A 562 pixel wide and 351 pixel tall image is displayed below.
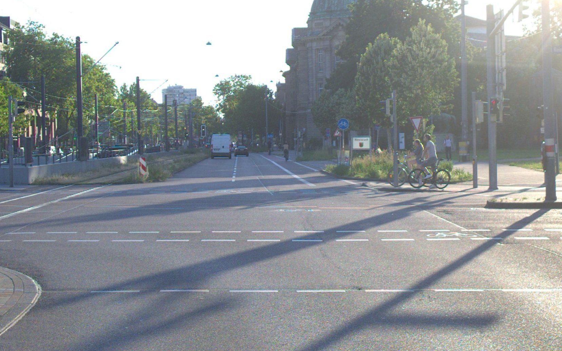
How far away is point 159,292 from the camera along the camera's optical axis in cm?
1191

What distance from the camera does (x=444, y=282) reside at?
12.9 meters

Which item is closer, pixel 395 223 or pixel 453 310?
pixel 453 310

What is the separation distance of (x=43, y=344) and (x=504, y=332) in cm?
371

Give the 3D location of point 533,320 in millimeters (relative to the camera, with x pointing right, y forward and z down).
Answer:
(2214, 10225, 1267)

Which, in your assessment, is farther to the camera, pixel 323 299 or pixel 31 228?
pixel 31 228

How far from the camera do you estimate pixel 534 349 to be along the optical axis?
8.72m

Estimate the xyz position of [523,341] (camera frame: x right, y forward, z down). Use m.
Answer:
(1.89, 9.08, 1.28)

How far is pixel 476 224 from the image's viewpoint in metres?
21.7

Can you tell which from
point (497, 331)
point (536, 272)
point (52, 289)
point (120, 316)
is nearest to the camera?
point (497, 331)

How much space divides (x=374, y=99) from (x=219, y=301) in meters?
59.0

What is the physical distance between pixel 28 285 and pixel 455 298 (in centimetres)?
447

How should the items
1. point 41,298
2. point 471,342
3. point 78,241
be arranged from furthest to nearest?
1. point 78,241
2. point 41,298
3. point 471,342

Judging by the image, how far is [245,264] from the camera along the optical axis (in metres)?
14.8

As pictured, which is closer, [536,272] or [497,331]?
[497,331]

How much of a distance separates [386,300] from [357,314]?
1030 mm

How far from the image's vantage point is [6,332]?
9.26 metres

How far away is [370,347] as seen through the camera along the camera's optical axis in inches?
347

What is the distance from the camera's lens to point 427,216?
2384 cm

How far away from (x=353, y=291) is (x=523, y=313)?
6.63 ft

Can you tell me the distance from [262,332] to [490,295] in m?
3.42

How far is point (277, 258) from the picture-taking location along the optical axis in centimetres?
1548

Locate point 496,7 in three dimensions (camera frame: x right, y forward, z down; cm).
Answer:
(741, 3994, -574)
